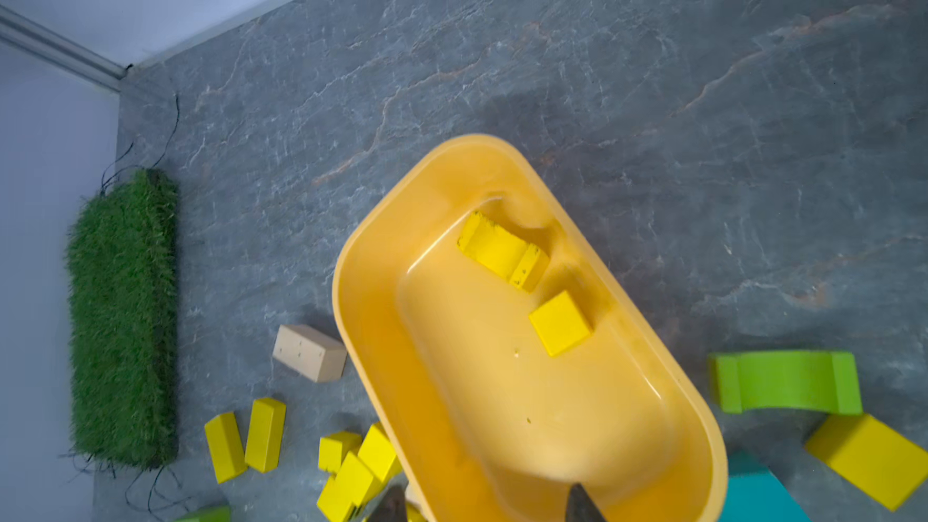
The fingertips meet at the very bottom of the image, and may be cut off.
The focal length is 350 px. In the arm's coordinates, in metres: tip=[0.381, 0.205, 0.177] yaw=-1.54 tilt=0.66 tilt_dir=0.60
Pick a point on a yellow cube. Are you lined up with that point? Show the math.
Yellow cube: at (860, 448)
Where the gripper would land, going straight down: (574, 407)
Error right in the image ~ 0.137 m
Error up in the image ~ -0.004 m
Image right, in the arm's axes = (cos(yaw), sin(yaw)) = (cos(-1.54), sin(-1.54)) = (0.031, -1.000)
Image up, in the arm's axes = (-sin(yaw), cos(yaw)) = (1.000, 0.031)
Move = error right * image right + error up * image up = 0.137 * (0.031, -1.000) + (-0.004) * (1.000, 0.031) = (0.000, -0.137) m
Target = tip + move = (0.381, 0.205) + (0.000, -0.137) = (0.381, 0.068) m
Length of the move = sqrt(0.000**2 + (-0.137)**2) = 0.137 m
Lined up (within 0.02 m)? 0.137 >= 0.02, so no
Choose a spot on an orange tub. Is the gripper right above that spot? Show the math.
Orange tub: at (505, 422)
Where the gripper would land, going straight down: (574, 407)
Error right in the image ~ -0.049 m
Error up in the image ~ -0.014 m
Image right, in the arm's axes = (cos(yaw), sin(yaw)) = (cos(-1.54), sin(-1.54)) = (0.031, -1.000)
Image up, in the arm's axes = (-sin(yaw), cos(yaw)) = (1.000, 0.031)
Move = error right * image right + error up * image up = -0.049 * (0.031, -1.000) + (-0.014) * (1.000, 0.031) = (-0.016, 0.049) m
Target = tip + move = (0.381, 0.205) + (-0.016, 0.049) = (0.365, 0.254) m
Length of the move = sqrt((-0.016)**2 + 0.049**2) = 0.052 m
Lined up (within 0.02 m)? 0.052 >= 0.02, so no
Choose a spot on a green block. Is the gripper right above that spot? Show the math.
Green block: at (804, 380)
Where the gripper would land, going straight down: (574, 407)
Error right in the image ~ 0.122 m
Error up in the image ~ 0.024 m
Image right, in the arm's axes = (cos(yaw), sin(yaw)) = (cos(-1.54), sin(-1.54)) = (0.031, -1.000)
Image up, in the arm's axes = (-sin(yaw), cos(yaw)) = (1.000, 0.031)
Move = error right * image right + error up * image up = 0.122 * (0.031, -1.000) + 0.024 * (1.000, 0.031) = (0.028, -0.121) m
Target = tip + move = (0.381, 0.205) + (0.028, -0.121) = (0.409, 0.084) m
Length of the move = sqrt(0.028**2 + (-0.121)**2) = 0.124 m
Lined up (within 0.02 m)? 0.124 >= 0.02, so no
